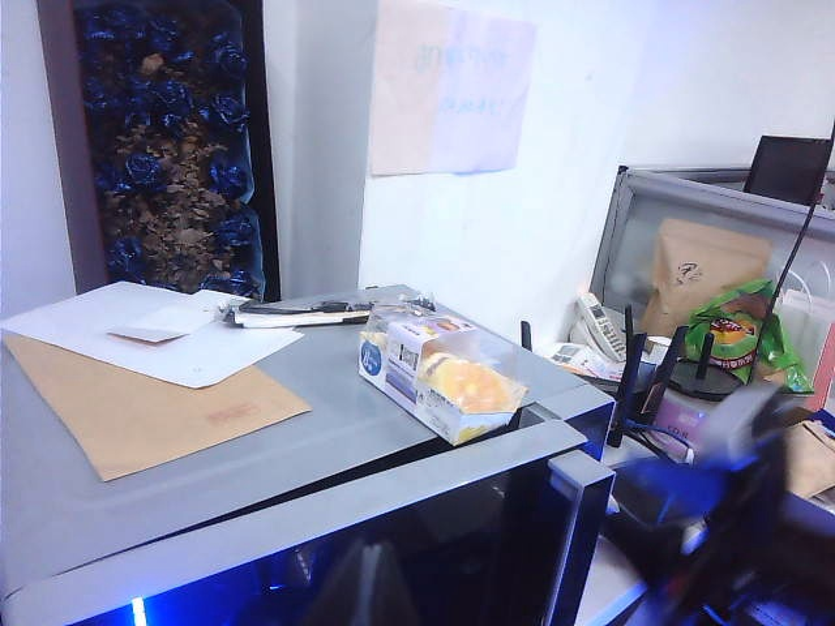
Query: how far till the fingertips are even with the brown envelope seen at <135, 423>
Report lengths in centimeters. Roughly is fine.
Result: About 24 cm
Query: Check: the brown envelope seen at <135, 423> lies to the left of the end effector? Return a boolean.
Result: True
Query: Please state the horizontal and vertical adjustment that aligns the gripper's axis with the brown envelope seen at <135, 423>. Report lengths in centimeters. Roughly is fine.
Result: Left 19 cm, then down 18 cm
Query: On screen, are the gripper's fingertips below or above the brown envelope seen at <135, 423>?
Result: Below
